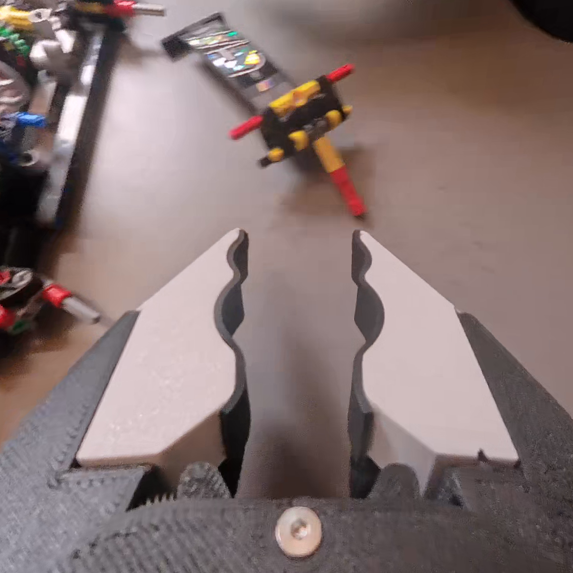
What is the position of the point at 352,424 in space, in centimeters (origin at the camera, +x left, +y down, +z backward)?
(-2.6, 5.3, -15.0)

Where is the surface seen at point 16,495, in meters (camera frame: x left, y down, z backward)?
(0.040, 0.031, -0.061)

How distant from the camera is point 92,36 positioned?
19.9 cm

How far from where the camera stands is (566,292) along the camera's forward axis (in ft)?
0.599

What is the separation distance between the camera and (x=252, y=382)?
0.166 meters

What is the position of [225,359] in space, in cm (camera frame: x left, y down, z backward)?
(1.3, 1.5, -8.2)

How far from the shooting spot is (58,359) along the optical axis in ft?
0.544

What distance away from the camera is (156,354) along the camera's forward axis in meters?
0.084

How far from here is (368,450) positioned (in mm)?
77

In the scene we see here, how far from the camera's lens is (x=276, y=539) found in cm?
5.1

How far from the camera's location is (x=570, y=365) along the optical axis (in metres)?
0.173

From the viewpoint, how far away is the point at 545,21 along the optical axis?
22.4 centimetres
